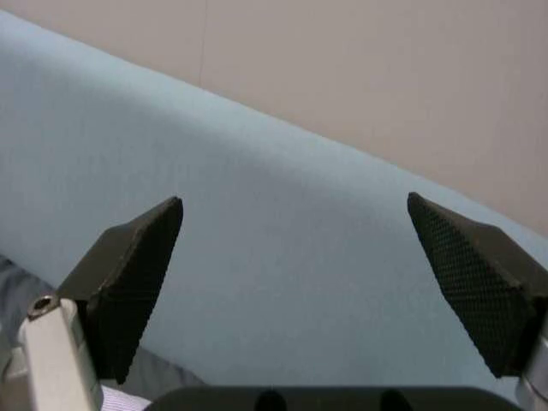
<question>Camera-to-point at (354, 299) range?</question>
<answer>42.2 cm.</answer>
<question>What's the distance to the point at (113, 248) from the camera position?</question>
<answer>8.7 cm.</answer>
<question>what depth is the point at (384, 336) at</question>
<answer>41.7 cm.</answer>
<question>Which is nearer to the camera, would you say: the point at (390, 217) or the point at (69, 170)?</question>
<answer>The point at (390, 217).</answer>
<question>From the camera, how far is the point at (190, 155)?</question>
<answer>46.0 cm.</answer>
